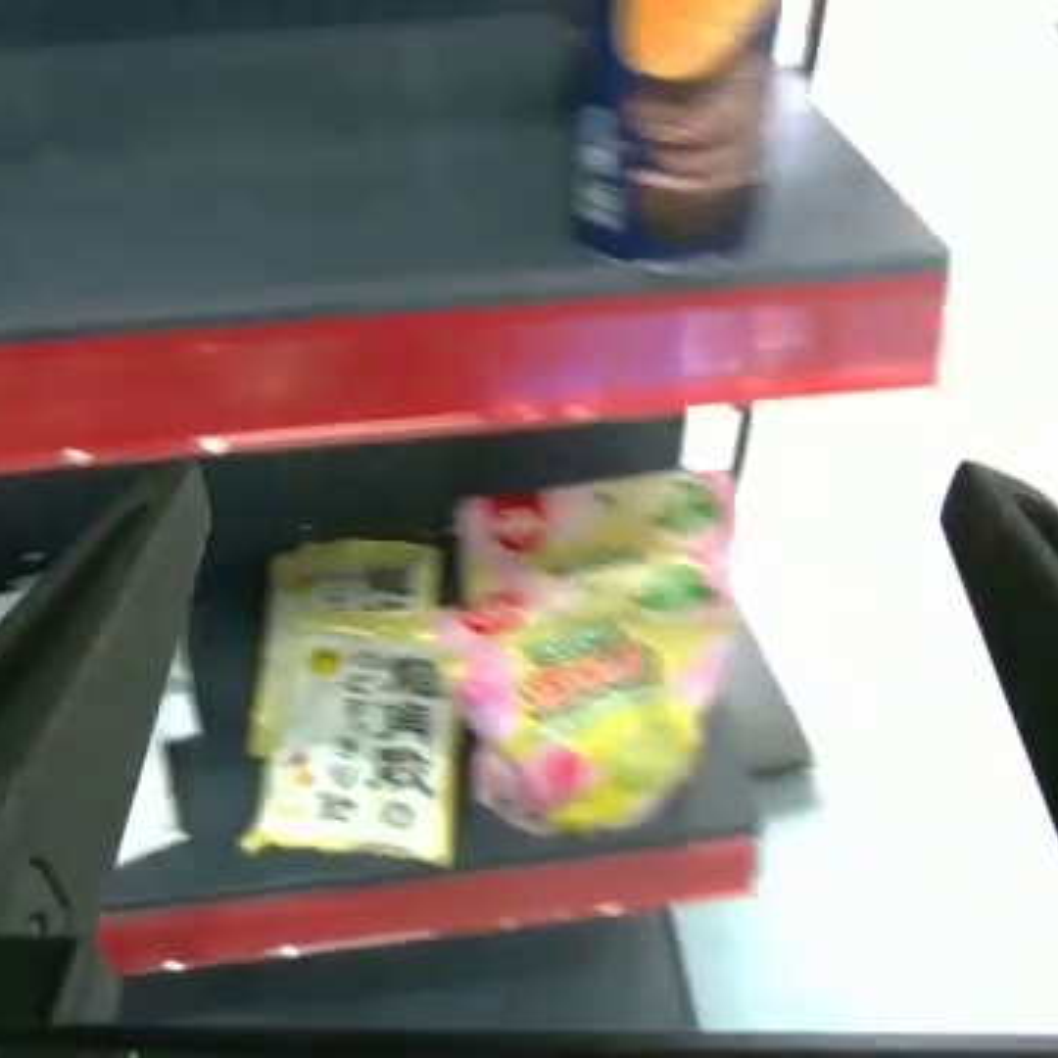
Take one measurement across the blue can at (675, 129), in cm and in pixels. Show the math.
True size ~ 6.1 cm
Edges: (577, 123), (764, 135)
Apparent size = sqrt((764 - 577)**2 + (135 - 123)**2) = 187 px
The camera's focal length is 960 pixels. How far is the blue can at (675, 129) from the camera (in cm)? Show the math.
Depth = focal length * true size / apparent size = 960 * 6.1 / 187 = 31.3 cm
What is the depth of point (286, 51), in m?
0.509
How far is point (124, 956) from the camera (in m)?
0.626
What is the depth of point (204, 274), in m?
0.333
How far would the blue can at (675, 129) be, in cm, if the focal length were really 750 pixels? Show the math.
Depth = focal length * true size / apparent size = 750 * 6.1 / 187 = 24.5 cm
